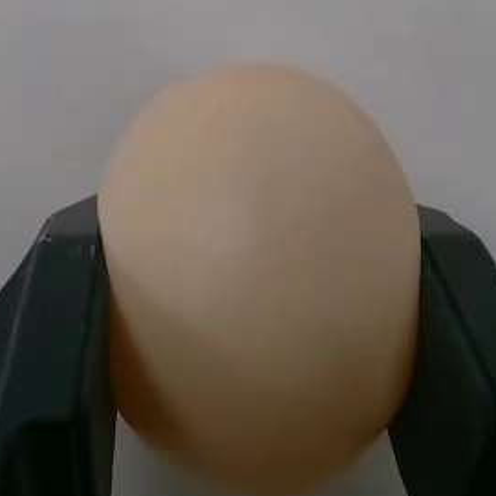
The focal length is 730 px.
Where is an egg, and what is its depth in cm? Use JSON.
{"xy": [260, 227], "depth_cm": 6.7}
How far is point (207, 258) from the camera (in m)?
0.067
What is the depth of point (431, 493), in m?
0.068
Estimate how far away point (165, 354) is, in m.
0.069
